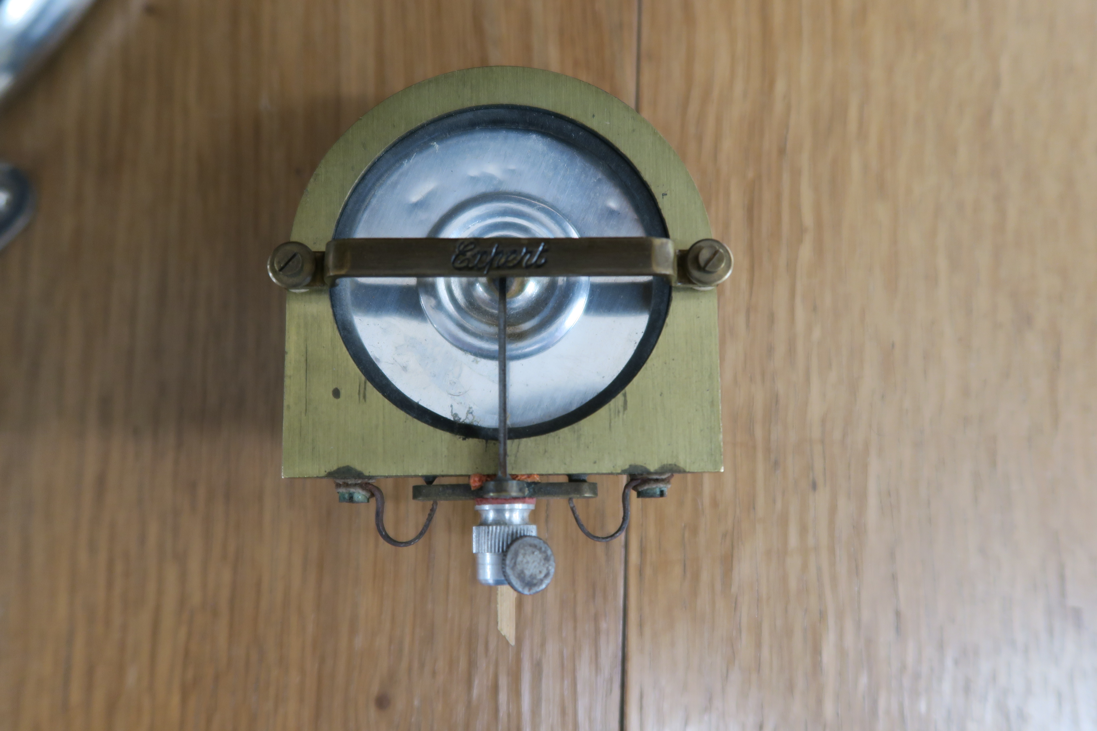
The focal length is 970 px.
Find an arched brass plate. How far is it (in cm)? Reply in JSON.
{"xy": [586, 445], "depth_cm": 13.6}
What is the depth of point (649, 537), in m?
0.17
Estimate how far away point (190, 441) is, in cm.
16.8
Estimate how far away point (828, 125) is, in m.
0.18
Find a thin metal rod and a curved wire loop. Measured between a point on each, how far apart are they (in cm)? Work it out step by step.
Thin metal rod: at (502, 382), depth ≈ 13.2 cm
Curved wire loop: at (624, 503), depth ≈ 14.9 cm
Difference in the image plane ≈ 2.6 cm
Depth difference = 14.9 - 13.2 = 1.7 cm
Total distance = sqrt(difference in the image plane^2 + depth difference^2) = sqrt(2.6^2 + 1.7^2) = 3.1 cm
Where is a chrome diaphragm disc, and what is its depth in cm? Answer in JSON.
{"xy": [463, 310], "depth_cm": 14.5}
